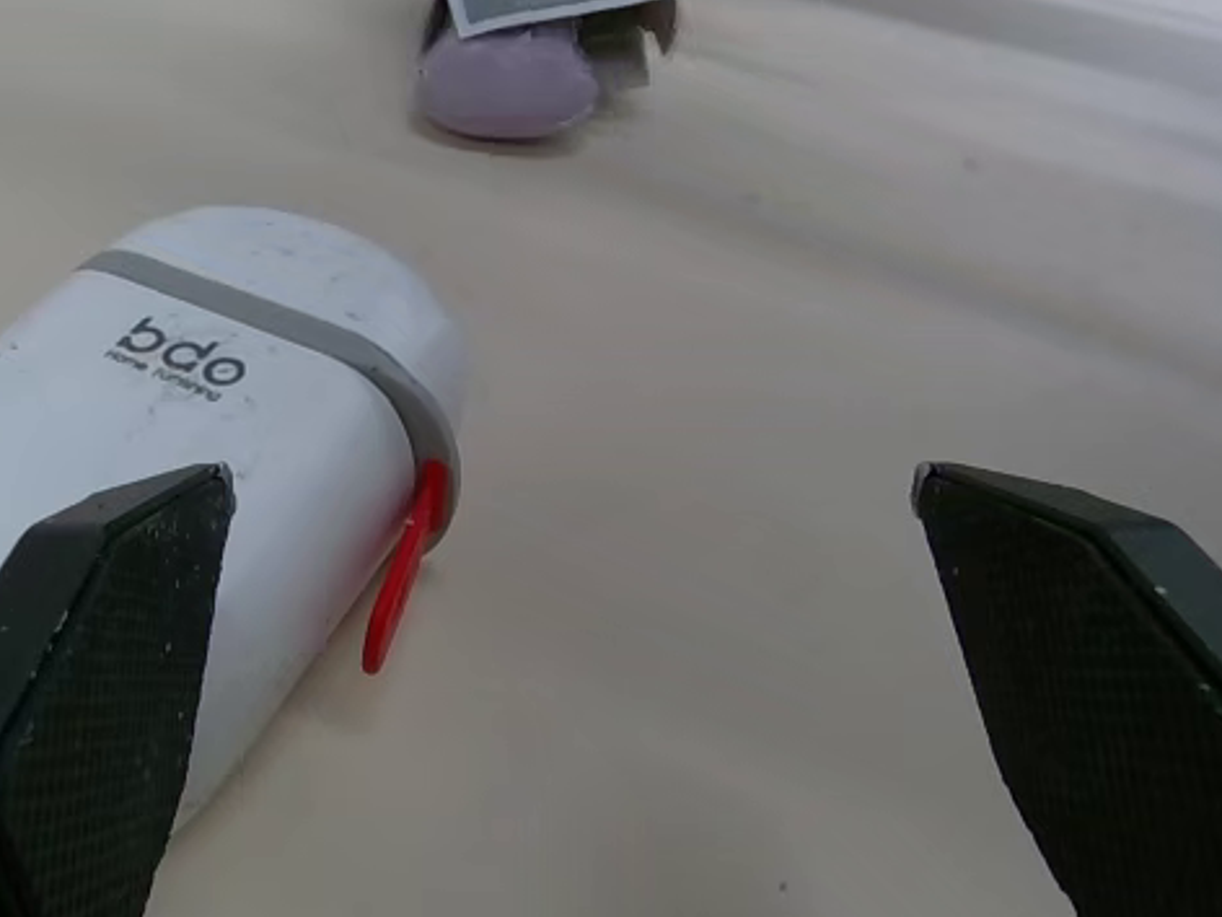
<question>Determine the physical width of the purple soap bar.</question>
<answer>About 1.1 inches across.</answer>
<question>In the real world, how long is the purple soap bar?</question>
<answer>That's around 1.9 inches.</answer>
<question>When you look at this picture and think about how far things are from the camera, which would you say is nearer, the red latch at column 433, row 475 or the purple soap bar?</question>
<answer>It's the red latch.</answer>
